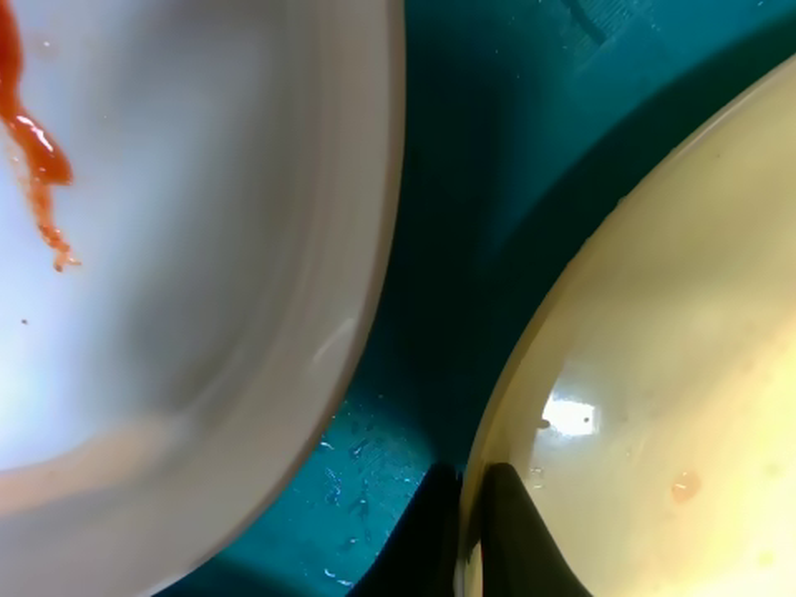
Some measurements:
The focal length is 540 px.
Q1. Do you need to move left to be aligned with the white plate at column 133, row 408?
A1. Yes.

